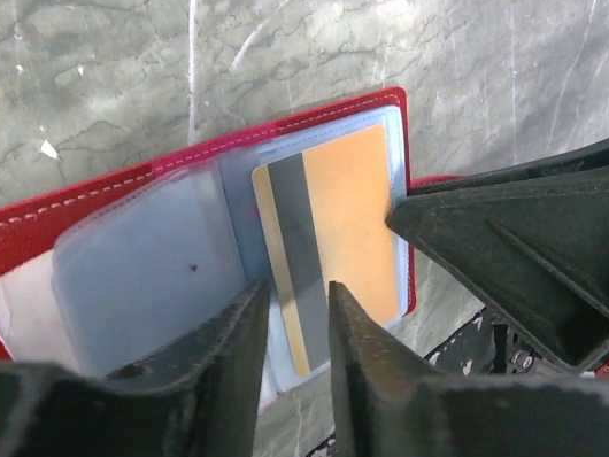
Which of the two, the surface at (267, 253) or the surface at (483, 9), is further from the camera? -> The surface at (483, 9)
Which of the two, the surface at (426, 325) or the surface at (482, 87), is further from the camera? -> The surface at (482, 87)
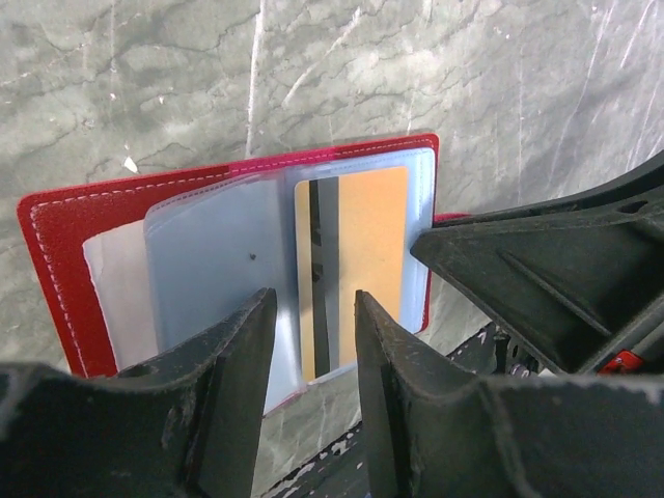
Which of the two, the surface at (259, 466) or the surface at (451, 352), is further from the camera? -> The surface at (451, 352)
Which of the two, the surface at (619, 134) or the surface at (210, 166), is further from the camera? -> The surface at (619, 134)
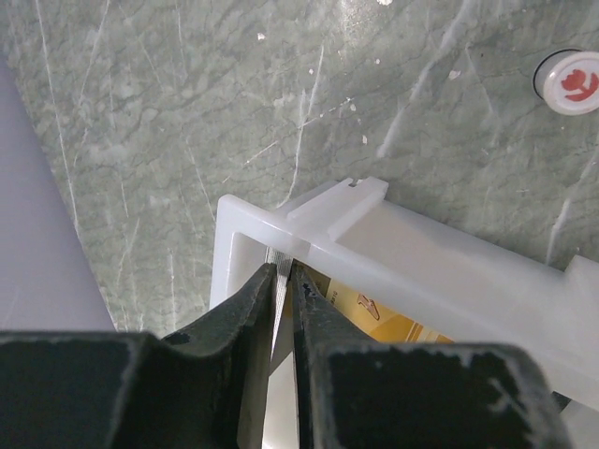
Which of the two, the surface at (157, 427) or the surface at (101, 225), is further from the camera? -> The surface at (101, 225)
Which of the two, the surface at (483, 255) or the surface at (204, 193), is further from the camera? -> The surface at (204, 193)
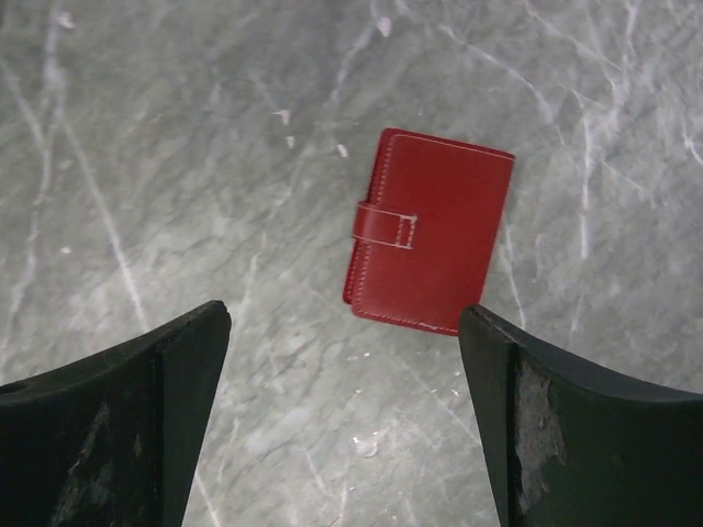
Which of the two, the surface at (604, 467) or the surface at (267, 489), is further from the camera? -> The surface at (267, 489)
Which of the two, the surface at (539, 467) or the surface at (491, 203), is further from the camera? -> The surface at (491, 203)
